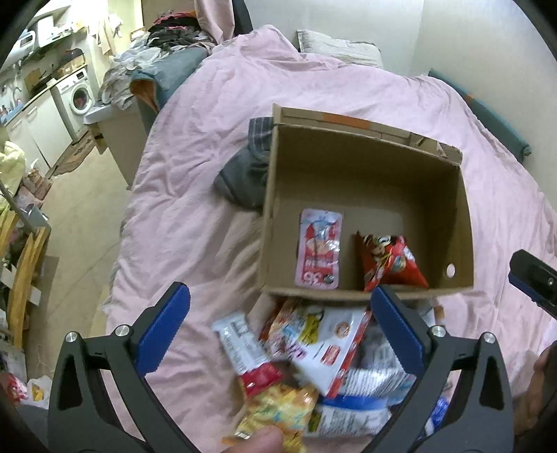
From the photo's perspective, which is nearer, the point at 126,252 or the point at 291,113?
the point at 126,252

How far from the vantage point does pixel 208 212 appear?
325 mm

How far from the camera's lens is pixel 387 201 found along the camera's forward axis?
311 mm

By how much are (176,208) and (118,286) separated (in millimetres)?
161

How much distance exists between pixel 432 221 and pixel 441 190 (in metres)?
0.06

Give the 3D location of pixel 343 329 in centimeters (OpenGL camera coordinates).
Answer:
(6.2, -10.4, -18.7)

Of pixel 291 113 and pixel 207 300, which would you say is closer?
pixel 207 300

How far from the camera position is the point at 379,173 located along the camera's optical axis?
295mm

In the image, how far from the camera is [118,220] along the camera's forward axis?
0.90m

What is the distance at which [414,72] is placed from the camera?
1149 mm

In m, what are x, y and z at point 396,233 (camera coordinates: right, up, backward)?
(0.180, -0.014, -0.297)

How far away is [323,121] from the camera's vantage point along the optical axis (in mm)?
374

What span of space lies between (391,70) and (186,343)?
1.92 meters

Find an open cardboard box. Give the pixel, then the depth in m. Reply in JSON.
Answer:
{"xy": [463, 216], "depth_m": 0.219}

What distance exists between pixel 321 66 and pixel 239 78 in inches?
19.35

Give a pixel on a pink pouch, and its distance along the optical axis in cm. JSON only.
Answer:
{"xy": [319, 254], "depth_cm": 28.4}

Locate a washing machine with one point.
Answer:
[82, 98]

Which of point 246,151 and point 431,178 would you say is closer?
point 431,178

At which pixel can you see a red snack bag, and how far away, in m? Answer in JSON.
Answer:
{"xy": [392, 263], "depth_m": 0.221}

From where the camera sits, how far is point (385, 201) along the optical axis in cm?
31.1

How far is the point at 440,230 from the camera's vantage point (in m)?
0.27
